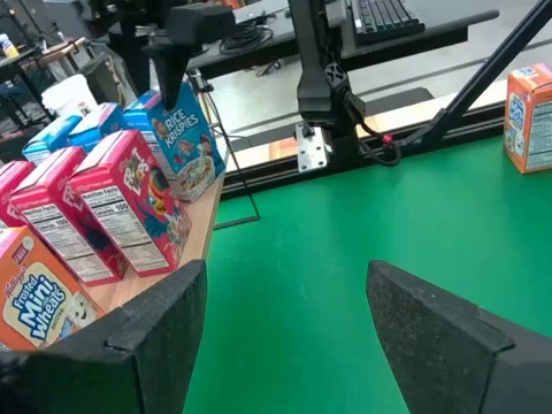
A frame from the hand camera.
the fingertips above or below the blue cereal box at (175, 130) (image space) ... below
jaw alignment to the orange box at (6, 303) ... left by 16.7 cm and down by 7.9 cm
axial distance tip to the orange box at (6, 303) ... 10.2 cm
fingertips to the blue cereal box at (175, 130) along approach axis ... 31.5 cm
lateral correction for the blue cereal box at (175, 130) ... left
